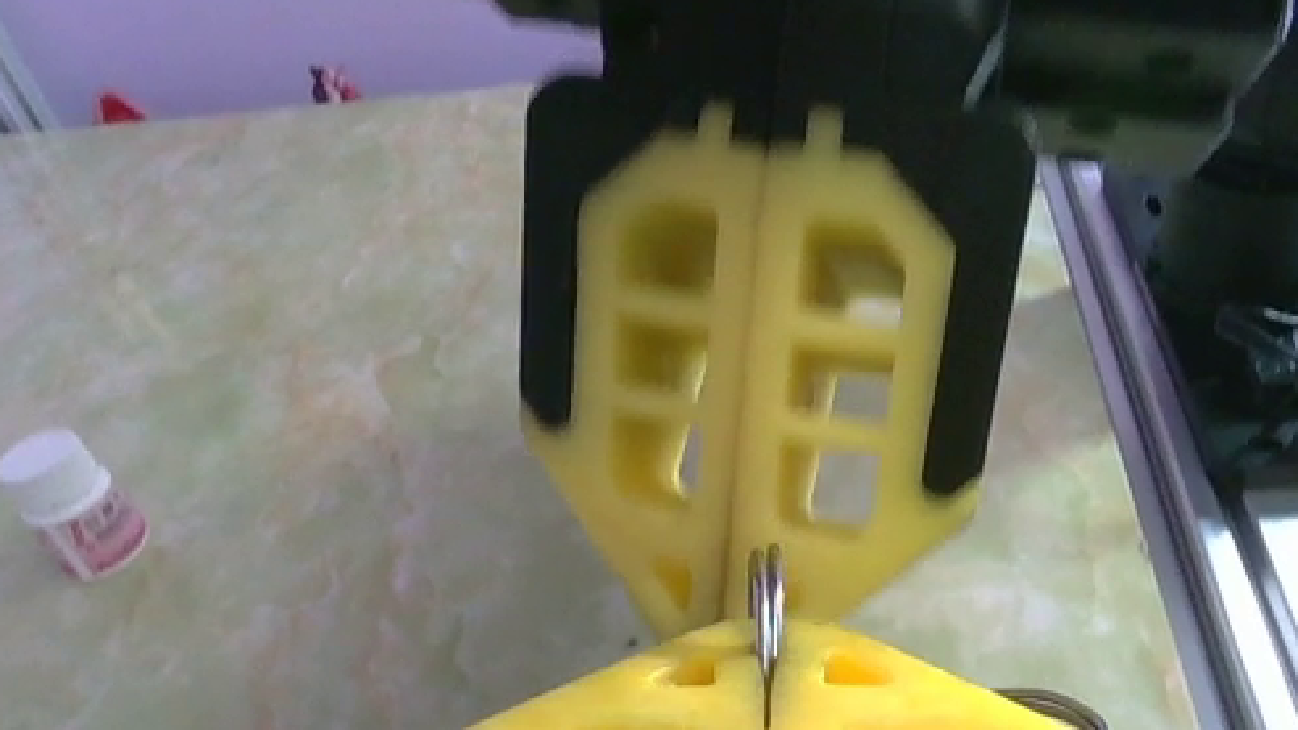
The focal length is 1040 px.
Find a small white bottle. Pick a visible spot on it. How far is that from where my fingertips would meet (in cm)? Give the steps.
Where the fingertips would meet: at (767, 610), depth: about 9.5 cm
Small white bottle: at (80, 512), depth: about 35.2 cm
Forward = object depth - fingertip depth = 35.2 - 9.5 = 25.7 cm
Right of the fingertips: about -23.3 cm
Down from the fingertips: about 4.8 cm
Straight-line distance = sqrt(forward^2 + right^2 + down^2) = sqrt(25.7^2 + (-23.3)^2 + 4.8^2) = 35.0 cm
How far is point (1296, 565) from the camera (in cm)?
31.0
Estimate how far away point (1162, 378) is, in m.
0.377
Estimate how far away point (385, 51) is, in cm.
72.4
